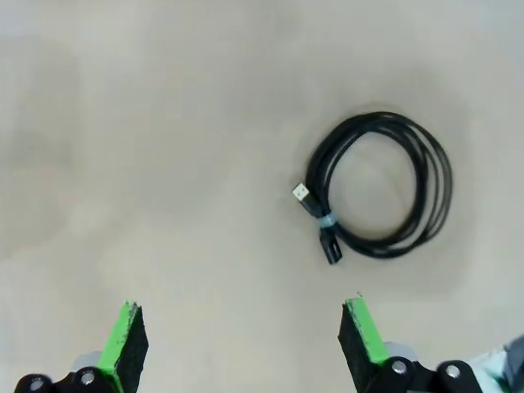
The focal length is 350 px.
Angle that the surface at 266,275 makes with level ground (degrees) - 0°
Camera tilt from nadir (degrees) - 13°
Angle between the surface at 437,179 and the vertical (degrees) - 89°
